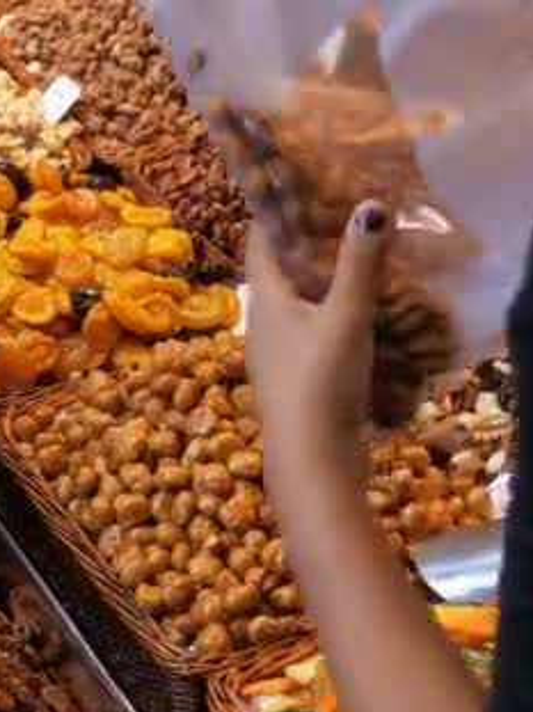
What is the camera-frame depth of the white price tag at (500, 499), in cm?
251.2
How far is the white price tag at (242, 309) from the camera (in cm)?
300.1
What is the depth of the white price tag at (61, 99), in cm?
374.2
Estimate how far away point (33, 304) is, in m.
3.051
